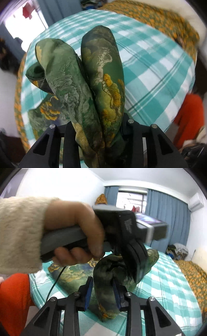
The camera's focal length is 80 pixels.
lens-to-point at 129,76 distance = 0.315 m.
true distance the point at 130,46 to the point at 148,108 = 0.339 m.
camera-to-point at 87,18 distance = 0.702 m.
the point at 130,46 distance from viewpoint = 0.392 m.
